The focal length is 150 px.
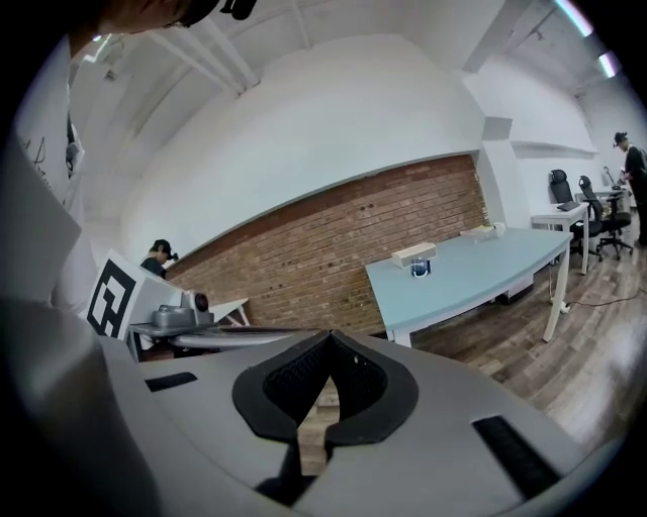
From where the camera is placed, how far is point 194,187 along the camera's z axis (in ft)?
3.752

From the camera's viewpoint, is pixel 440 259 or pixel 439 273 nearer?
pixel 439 273

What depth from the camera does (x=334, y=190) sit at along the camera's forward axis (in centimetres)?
113.8

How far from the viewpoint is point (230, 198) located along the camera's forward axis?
1120 millimetres

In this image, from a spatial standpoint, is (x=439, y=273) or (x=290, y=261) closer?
(x=439, y=273)

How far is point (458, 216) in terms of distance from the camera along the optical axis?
3.368 ft

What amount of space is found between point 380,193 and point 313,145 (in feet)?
2.017

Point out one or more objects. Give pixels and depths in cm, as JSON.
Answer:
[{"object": "cup", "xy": [419, 268], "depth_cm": 65.5}]

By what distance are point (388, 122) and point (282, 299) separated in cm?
170.8

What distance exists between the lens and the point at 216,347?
6.8cm

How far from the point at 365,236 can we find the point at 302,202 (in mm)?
573

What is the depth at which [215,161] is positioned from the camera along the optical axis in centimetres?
106.9

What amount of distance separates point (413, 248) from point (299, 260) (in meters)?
0.872

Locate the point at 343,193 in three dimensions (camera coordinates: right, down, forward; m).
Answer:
(0.097, -0.496, 1.133)

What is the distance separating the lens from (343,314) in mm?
1299

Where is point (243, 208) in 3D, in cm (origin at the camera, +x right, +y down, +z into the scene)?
(-72.0, -39.9, 112.3)

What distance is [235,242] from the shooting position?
132.9 cm

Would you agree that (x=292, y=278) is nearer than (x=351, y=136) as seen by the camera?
No
